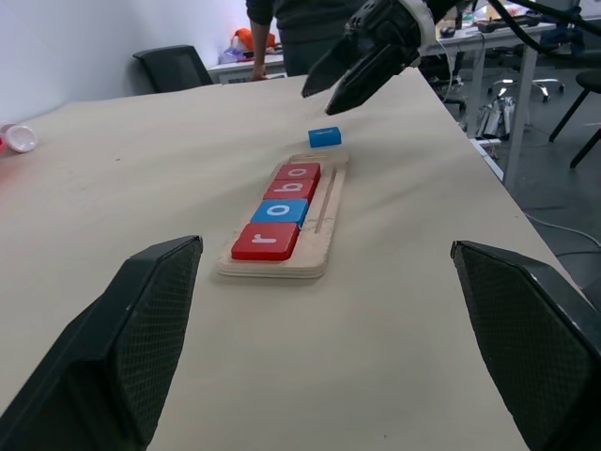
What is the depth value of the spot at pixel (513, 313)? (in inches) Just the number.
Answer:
2.9
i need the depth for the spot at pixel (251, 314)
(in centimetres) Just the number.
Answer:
16.7
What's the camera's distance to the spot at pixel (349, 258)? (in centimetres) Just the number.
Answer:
19.5
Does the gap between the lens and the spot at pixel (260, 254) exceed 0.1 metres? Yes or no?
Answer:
yes
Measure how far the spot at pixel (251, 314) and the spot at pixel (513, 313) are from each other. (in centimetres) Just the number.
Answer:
11.6
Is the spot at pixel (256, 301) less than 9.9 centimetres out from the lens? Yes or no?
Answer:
no
